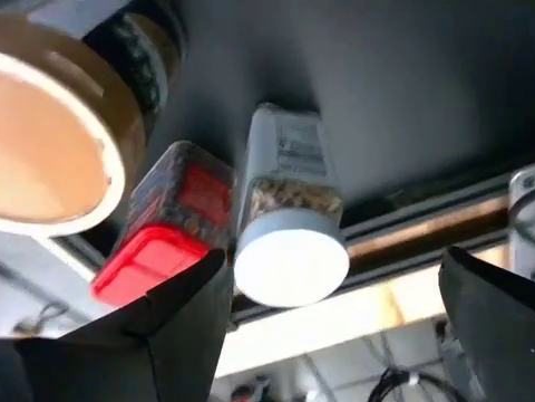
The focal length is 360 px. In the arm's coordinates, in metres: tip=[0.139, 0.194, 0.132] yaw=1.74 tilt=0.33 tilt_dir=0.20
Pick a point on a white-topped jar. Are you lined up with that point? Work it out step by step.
White-topped jar: pixel (290, 212)
Where the gripper would land: (316, 90)
Offset right in the picture ≈ -0.015 m
Offset up in the picture ≈ -0.015 m
Picture right, in the arm's axes = (cos(yaw), sin(yaw)) = (cos(1.74), sin(1.74)) = (-0.168, 0.986)
Picture up, in the arm's axes = (-sin(yaw), cos(yaw)) = (-0.986, -0.168)
Move = offset right × picture right + offset up × picture up = -0.015 × (-0.168, 0.986) + (-0.015) × (-0.986, -0.168) = (0.017, -0.012) m
Target = tip + move = (0.139, 0.194) + (0.017, -0.012) = (0.156, 0.182) m
Distance to move = √(0.017² + (-0.012)²) = 0.021 m
Lined up (within 0.02 m)? 0.021 ≥ 0.02, so no
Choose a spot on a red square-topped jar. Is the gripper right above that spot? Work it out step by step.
Red square-topped jar: pixel (165, 228)
Where the gripper would land: (316, 90)
Offset right in the picture ≈ -0.076 m
Offset up in the picture ≈ -0.036 m
Picture right, in the arm's axes = (cos(yaw), sin(yaw)) = (cos(1.74), sin(1.74)) = (-0.168, 0.986)
Picture up, in the arm's axes = (-sin(yaw), cos(yaw)) = (-0.986, -0.168)
Move = offset right × picture right + offset up × picture up = -0.076 × (-0.168, 0.986) + (-0.036) × (-0.986, -0.168) = (0.048, -0.069) m
Target = tip + move = (0.139, 0.194) + (0.048, -0.069) = (0.187, 0.125) m
Distance to move = √(0.048² + (-0.069)²) = 0.084 m
Lined up (within 0.02 m)? 0.084 ≥ 0.02, so no
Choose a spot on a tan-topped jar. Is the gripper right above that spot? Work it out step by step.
Tan-topped jar: pixel (25, 141)
Where the gripper would land: (316, 90)
Offset right in the picture ≈ -0.098 m
Offset up in the picture ≈ 0.029 m, ignoring height (the point only appears below the landing spot because of the viewpoint)
Picture right, in the arm's axes = (cos(yaw), sin(yaw)) = (cos(1.74), sin(1.74)) = (-0.168, 0.986)
Picture up, in the arm's axes = (-sin(yaw), cos(yaw)) = (-0.986, -0.168)
Move = offset right × picture right + offset up × picture up = -0.098 × (-0.168, 0.986) + 0.029 × (-0.986, -0.168) = (-0.012, -0.102) m
Target = tip + move = (0.139, 0.194) + (-0.012, -0.102) = (0.127, 0.092) m
Distance to move = √((-0.012)² + (-0.102)²) = 0.103 m
Lined up (within 0.02 m)? 0.103 ≥ 0.02, so no
